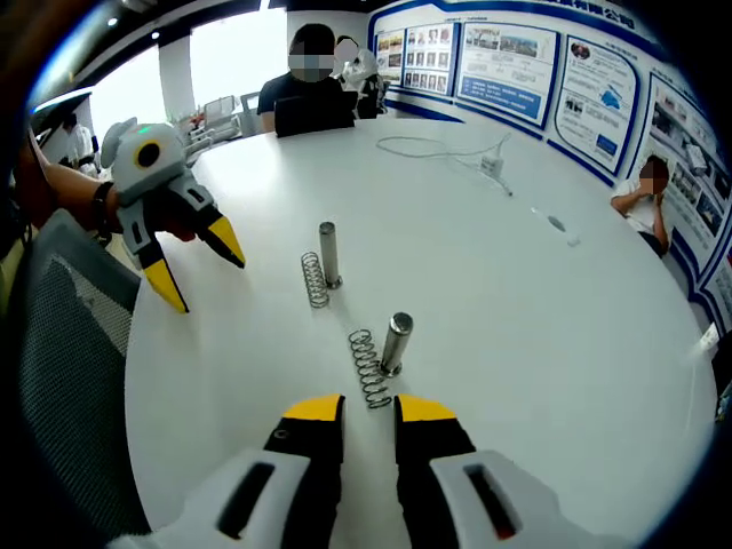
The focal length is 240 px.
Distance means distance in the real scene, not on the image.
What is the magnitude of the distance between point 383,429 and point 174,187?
26.5 centimetres

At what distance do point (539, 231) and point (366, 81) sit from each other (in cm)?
239.5

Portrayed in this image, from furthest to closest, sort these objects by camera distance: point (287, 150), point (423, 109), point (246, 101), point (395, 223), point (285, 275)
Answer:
1. point (423, 109)
2. point (246, 101)
3. point (287, 150)
4. point (395, 223)
5. point (285, 275)

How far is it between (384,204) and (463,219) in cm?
10.1

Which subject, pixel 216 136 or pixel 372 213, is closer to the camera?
pixel 372 213

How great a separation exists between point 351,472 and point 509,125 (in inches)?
102.12

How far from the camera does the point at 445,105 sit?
2.25m

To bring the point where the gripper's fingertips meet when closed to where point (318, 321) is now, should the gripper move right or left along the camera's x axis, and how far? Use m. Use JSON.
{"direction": "left", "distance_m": 0.042}

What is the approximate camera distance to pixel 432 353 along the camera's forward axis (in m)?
0.16

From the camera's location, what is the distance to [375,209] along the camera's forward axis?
0.917ft

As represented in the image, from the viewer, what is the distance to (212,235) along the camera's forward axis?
163 mm

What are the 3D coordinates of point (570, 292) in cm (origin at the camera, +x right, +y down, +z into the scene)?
(22.8, 1.1, 20.5)

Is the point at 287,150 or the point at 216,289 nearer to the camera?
the point at 216,289

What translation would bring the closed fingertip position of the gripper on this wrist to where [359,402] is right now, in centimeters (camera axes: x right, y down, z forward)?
(-1.0, 1.2, 1.1)

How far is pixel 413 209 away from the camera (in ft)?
0.93

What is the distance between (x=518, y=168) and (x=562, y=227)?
265 mm

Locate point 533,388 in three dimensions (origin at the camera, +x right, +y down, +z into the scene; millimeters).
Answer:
(123, 80, 138)

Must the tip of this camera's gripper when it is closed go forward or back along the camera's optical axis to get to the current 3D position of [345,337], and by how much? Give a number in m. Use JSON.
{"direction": "forward", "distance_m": 0.041}

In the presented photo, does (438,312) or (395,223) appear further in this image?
(395,223)

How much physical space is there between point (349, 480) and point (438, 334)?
0.12 meters

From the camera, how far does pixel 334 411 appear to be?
0.319ft

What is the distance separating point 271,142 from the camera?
1.669 feet

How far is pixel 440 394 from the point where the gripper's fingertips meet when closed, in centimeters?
4.6

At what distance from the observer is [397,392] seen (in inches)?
5.54

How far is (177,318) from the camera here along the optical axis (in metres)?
0.17

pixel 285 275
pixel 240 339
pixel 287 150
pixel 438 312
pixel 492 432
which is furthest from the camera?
pixel 287 150

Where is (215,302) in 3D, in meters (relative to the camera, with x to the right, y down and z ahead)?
(-0.136, 0.017, 0.180)
